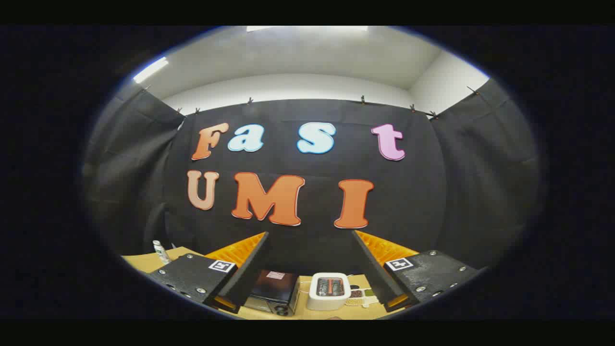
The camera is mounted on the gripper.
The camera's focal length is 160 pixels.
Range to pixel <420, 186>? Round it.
about 86 centimeters
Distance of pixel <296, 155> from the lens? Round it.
about 91 centimeters
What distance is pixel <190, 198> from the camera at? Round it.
about 88 centimeters
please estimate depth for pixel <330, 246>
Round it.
about 78 centimeters
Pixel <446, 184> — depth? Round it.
about 87 centimeters
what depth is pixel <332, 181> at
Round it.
about 87 centimeters
